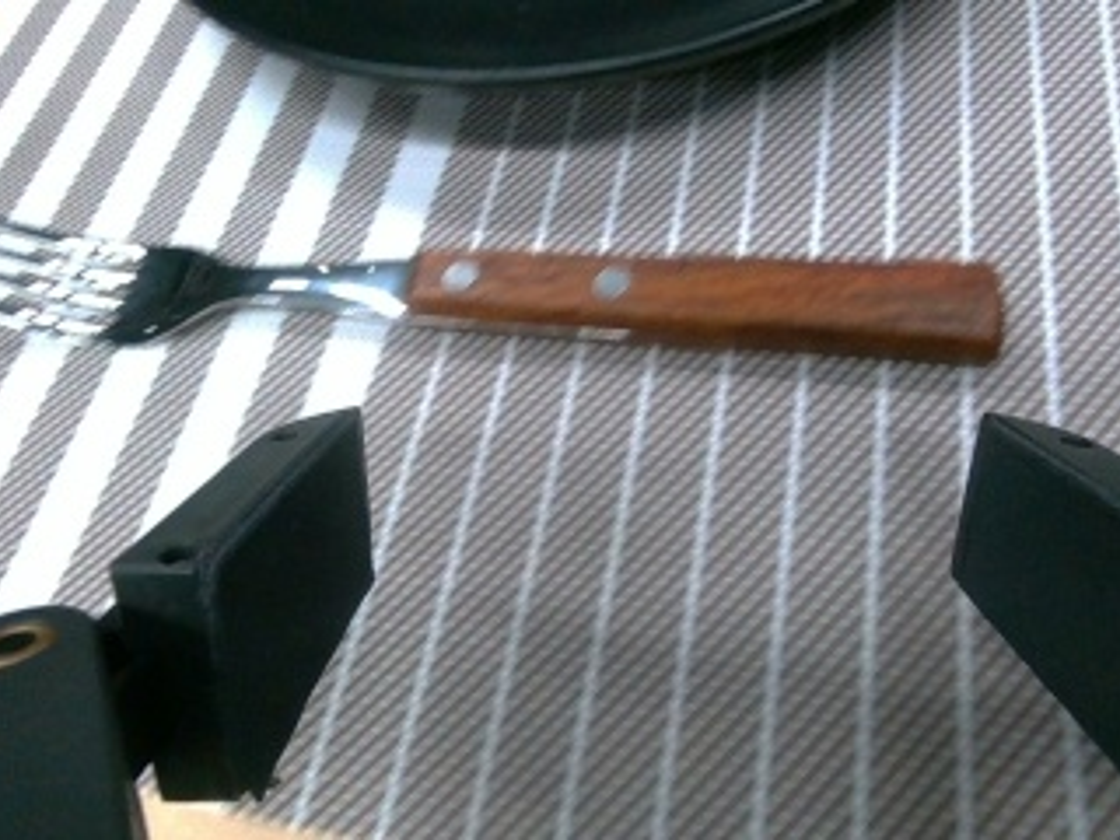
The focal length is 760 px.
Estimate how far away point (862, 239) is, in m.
0.14
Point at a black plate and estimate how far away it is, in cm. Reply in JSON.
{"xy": [432, 43], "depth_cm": 14.8}
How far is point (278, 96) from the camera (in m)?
0.18
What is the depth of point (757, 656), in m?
0.11
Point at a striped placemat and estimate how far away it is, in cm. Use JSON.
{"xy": [673, 652], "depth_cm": 11.2}
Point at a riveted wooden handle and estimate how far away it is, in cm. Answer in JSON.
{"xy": [901, 309], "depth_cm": 11.8}
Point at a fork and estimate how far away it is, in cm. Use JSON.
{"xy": [78, 288], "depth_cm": 16.1}
